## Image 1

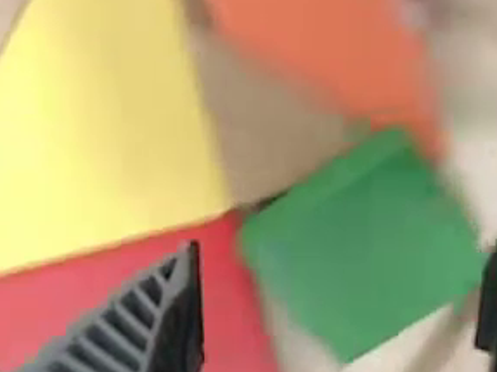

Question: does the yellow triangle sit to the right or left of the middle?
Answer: left

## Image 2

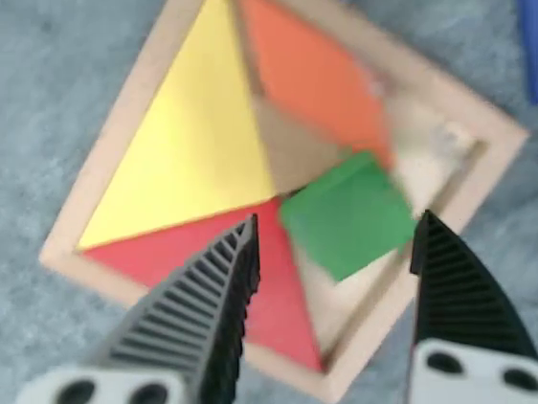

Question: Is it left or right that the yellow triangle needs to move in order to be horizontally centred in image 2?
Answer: right

